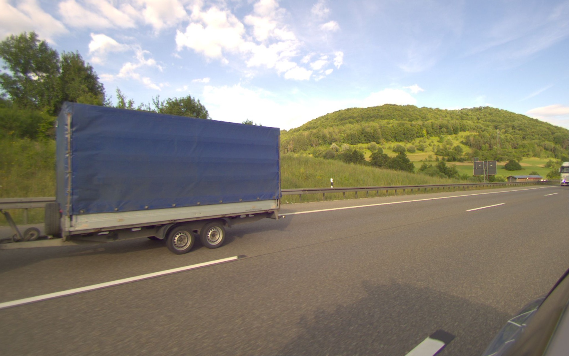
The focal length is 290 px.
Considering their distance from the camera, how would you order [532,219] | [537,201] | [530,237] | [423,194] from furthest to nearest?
[423,194] > [537,201] > [532,219] > [530,237]

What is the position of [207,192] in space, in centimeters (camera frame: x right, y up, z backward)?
(-144, -35, -577)

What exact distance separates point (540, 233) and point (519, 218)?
3067mm

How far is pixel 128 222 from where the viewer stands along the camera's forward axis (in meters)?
4.85

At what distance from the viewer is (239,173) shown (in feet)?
20.5

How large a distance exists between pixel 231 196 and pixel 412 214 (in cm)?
787

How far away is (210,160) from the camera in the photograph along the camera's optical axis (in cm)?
582

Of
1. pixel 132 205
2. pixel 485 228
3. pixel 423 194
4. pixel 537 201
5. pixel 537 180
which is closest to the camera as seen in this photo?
pixel 132 205

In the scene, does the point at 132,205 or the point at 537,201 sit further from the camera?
the point at 537,201

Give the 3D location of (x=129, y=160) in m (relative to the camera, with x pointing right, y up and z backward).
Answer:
(-2.50, 0.23, -4.85)

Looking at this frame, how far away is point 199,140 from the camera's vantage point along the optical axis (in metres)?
5.65

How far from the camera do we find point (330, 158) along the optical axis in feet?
102

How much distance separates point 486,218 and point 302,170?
15.0 metres

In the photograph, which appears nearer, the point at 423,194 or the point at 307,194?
the point at 307,194

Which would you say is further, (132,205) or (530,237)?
(530,237)

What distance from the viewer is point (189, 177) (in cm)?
553

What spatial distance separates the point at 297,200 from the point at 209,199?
11.1m

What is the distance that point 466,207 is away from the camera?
1353 centimetres

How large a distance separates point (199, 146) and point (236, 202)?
1.38 meters

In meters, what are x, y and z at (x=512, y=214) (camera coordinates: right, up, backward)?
(8.77, -1.46, -11.13)

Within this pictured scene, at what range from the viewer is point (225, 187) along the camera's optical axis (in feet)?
19.9

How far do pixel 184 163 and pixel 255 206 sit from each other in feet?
6.10

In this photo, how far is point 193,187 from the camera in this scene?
559 centimetres
